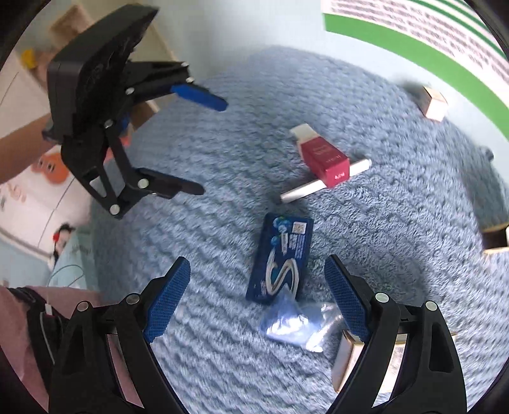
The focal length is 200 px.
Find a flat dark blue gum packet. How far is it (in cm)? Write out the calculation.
Location: (280, 261)
Opposite edges: (255, 254), (306, 266)
Apparent size = √((306 − 255)² + (266 − 254)²) = 52 px
Real size ≈ 4.9 cm
Depth = focal length × real size / apparent size = 200 × 4.9 / 52 = 18.8 cm
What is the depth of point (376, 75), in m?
0.28
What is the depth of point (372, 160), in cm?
20.7
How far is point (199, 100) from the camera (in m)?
0.16
